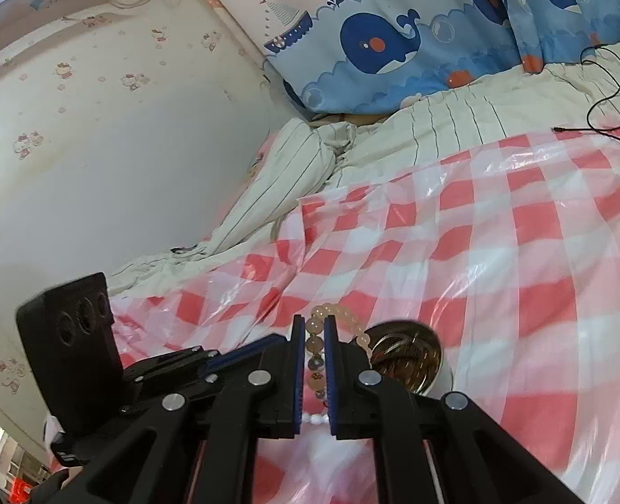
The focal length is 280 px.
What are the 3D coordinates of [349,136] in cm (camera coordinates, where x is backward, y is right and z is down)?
(-86.4, 13.0, -38.7)

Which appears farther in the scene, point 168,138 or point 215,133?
point 215,133

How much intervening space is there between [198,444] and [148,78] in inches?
51.39

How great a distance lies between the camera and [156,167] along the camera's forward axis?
880 mm

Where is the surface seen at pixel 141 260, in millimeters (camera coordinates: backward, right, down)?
(-685, -479, 22)

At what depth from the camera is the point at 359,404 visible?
0.073m

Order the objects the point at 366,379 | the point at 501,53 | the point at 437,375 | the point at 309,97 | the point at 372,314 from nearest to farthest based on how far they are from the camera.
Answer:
the point at 366,379, the point at 437,375, the point at 372,314, the point at 501,53, the point at 309,97

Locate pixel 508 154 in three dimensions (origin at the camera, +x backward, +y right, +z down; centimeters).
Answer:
(-32.9, 30.6, -15.4)

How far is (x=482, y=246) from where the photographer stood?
25.9cm

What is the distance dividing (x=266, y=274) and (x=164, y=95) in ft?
3.150

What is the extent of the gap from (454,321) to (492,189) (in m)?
0.214

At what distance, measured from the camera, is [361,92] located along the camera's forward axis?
783 mm

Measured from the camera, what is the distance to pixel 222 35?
0.943m

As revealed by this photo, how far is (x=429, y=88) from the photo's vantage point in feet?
2.321

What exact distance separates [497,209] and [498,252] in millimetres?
76

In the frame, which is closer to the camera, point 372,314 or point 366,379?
point 366,379

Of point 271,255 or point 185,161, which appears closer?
point 271,255

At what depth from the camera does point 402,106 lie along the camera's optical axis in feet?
2.467

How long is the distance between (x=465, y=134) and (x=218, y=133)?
3.142 feet

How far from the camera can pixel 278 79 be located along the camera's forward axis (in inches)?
35.58

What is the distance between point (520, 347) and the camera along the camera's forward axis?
156 millimetres

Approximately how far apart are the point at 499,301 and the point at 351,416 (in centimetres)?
21.2

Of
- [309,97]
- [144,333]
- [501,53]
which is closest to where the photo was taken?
[144,333]
